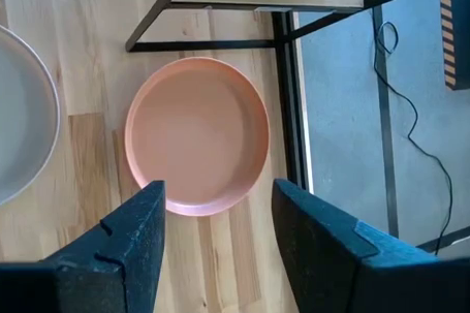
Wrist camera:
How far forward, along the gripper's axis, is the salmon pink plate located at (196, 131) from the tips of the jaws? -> It's 294 mm.
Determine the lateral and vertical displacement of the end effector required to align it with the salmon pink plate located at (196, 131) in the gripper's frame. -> Move 3 mm to the left and 84 mm down.
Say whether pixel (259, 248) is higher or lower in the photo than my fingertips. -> Pixel (259, 248) is lower in the photo.
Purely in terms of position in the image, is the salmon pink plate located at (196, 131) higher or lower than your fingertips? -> The salmon pink plate located at (196, 131) is higher in the image.
